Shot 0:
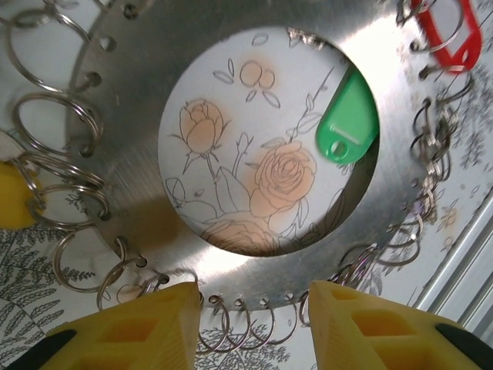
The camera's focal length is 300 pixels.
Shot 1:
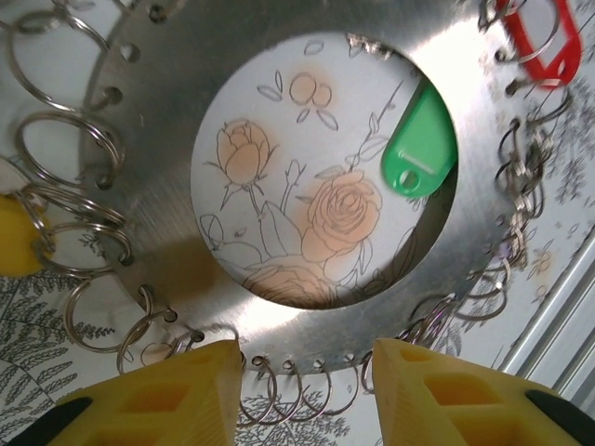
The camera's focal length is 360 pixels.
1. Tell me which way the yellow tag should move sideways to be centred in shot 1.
right
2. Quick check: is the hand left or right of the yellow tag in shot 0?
right
